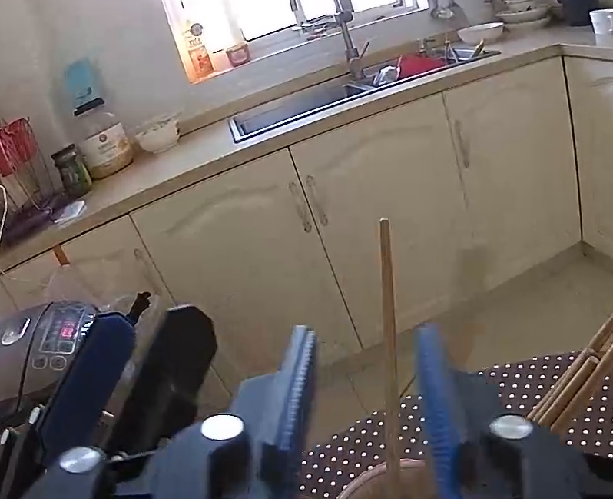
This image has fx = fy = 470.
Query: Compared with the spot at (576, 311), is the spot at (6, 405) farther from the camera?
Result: No
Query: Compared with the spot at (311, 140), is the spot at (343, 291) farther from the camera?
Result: Yes
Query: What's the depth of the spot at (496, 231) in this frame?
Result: 1.34 meters
